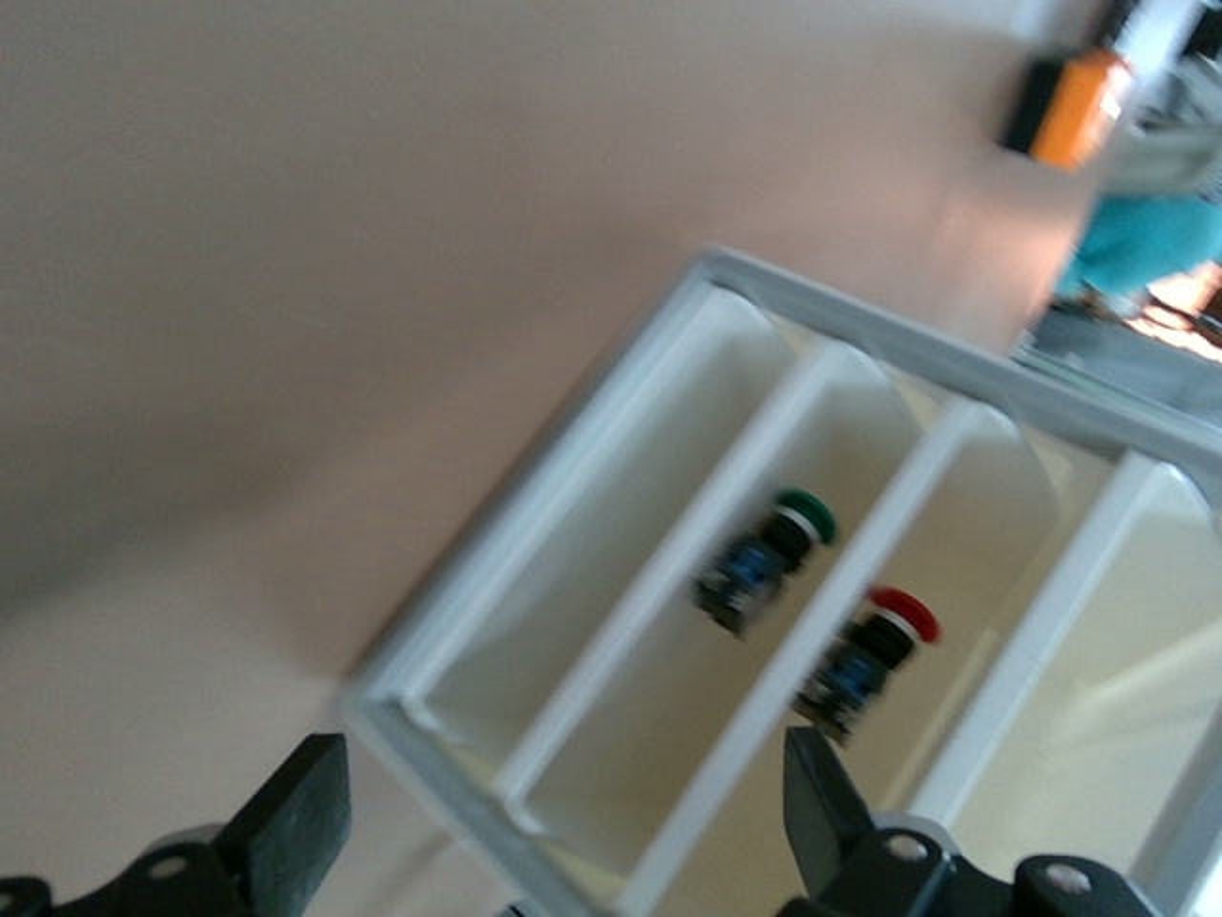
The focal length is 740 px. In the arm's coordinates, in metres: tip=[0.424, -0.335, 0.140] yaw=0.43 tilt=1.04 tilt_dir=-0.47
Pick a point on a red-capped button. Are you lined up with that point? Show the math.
Red-capped button: at (875, 644)
Where the gripper would land if lowered straight down: (239, 433)
Offset right in the image ≈ 0.176 m
Offset up in the image ≈ -0.166 m
Image right, in the arm's axes = (cos(yaw), sin(yaw)) = (cos(0.43), sin(0.43)) = (0.909, 0.417)
Image up, in the arm's axes = (-sin(yaw), cos(yaw)) = (-0.417, 0.909)
Move = offset right · image right + offset up · image up = 0.176 · (0.909, 0.417) + (-0.166) · (-0.417, 0.909) = (0.229, -0.078) m
New position = tip + move = (0.424, -0.335) + (0.229, -0.078) = (0.653, -0.413) m
Length of the move = √(0.229² + (-0.078)²) = 0.242 m
Lined up (within 0.02 m)? 0.242 ≥ 0.02, so no
